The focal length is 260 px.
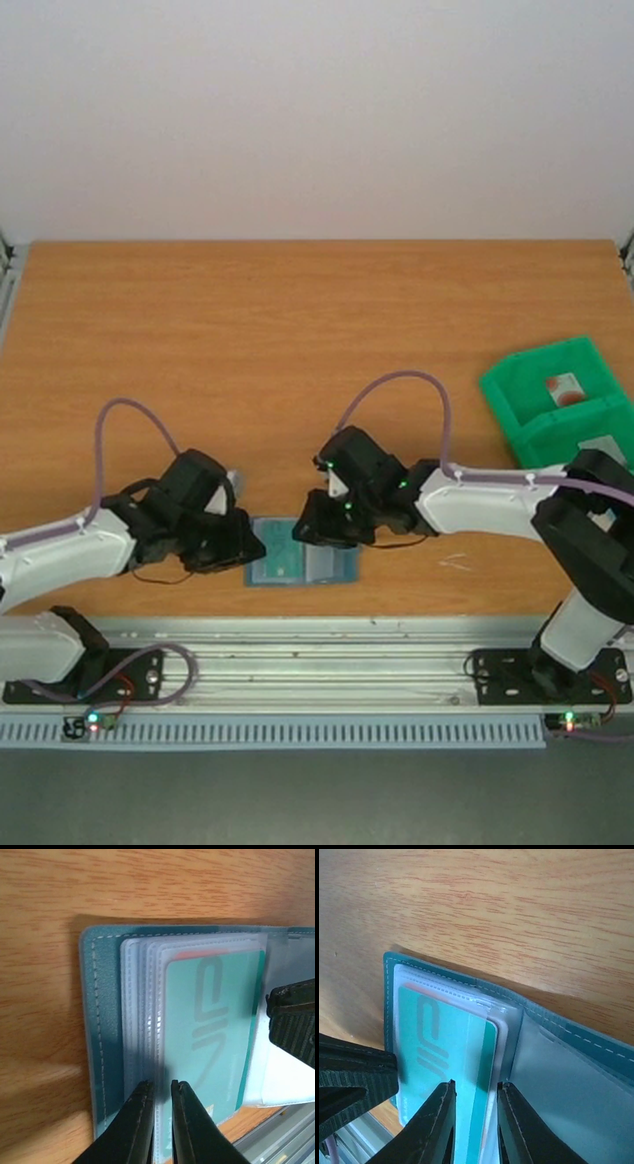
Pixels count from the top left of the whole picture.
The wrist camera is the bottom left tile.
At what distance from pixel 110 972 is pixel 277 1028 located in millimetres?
69

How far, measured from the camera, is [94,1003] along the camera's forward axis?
8.0cm

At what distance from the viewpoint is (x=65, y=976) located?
0.253 feet

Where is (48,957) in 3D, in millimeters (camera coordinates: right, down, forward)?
(-31, -14, 73)

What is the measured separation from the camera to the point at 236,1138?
0.585ft

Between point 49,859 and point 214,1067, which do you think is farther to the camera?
point 214,1067

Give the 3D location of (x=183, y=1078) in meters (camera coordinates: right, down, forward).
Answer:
(0.010, 0.029, 0.102)

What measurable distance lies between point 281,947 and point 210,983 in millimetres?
50

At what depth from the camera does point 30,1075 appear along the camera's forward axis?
0.080 m

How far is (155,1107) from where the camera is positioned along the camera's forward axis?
0.096 metres

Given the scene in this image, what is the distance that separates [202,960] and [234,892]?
0.039 m

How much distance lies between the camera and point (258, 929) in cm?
11.5

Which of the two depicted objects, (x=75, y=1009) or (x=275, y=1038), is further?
(x=275, y=1038)

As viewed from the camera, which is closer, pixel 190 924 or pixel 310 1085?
pixel 190 924

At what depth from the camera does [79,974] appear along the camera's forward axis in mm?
80

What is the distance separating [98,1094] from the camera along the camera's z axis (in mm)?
90

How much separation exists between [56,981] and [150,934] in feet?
0.110
